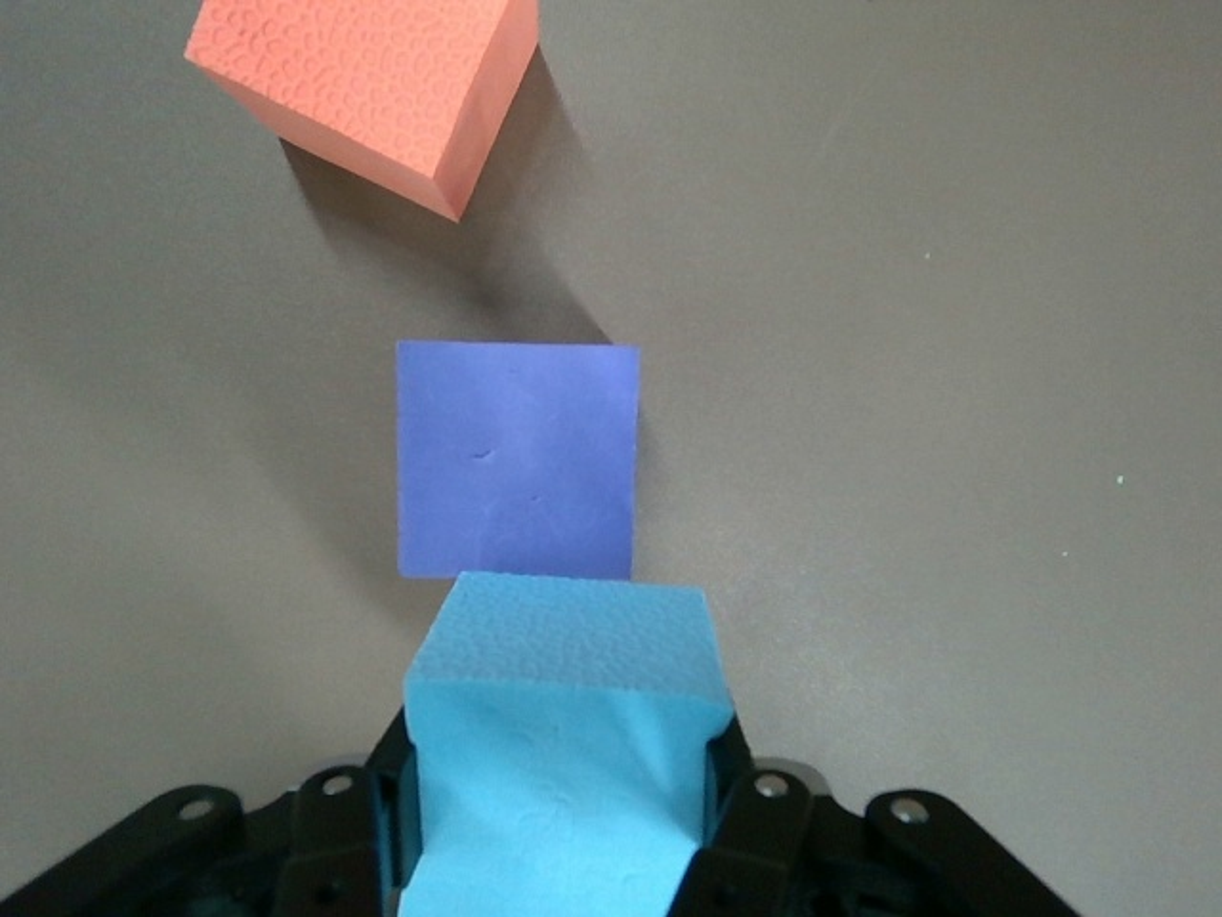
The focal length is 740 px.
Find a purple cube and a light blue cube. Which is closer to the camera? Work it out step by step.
Purple cube: pixel (514, 459), depth ≈ 18.6 cm
Light blue cube: pixel (556, 734), depth ≈ 13.0 cm
Depths: 13.0 < 18.6
Answer: light blue cube
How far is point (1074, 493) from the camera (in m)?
0.267
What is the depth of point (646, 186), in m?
0.236
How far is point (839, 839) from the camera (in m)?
0.109
